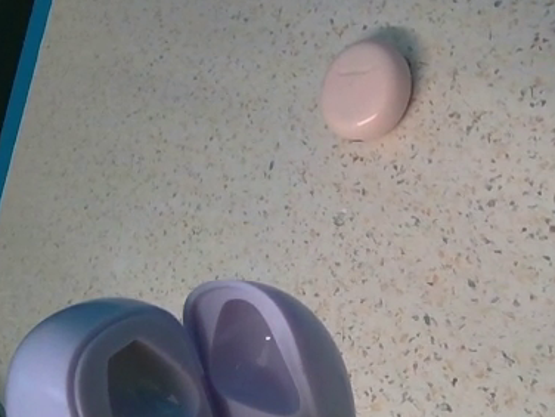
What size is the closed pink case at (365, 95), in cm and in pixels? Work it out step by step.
Real span ≈ 4.7 cm
Edges: (354, 139), (380, 42)
Span in the image = √((380 − 354)² + (139 − 42)²) = 100 px
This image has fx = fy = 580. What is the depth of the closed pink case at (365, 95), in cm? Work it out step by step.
Depth = focal length × real span / span in the image = 580 × 4.7 / 100 = 27.3 cm
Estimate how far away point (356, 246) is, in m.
0.290
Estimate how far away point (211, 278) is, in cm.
36.2
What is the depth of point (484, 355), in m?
0.239
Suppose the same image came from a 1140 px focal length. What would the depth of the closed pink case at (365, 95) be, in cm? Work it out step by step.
Depth = focal length × real span / span in the image = 1140 × 4.7 / 100 = 53.6 cm
